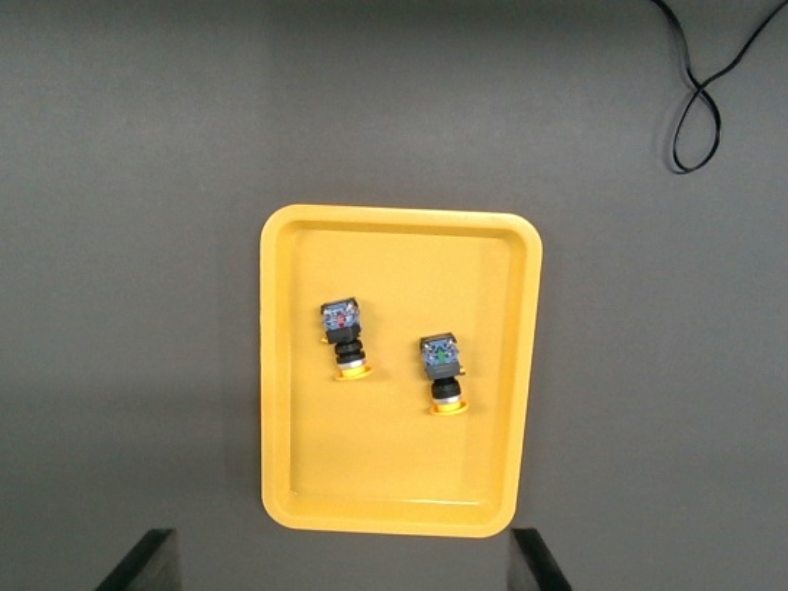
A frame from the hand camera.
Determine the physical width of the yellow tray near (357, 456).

26.3 cm.

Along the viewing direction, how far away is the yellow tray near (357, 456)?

60.1 cm.

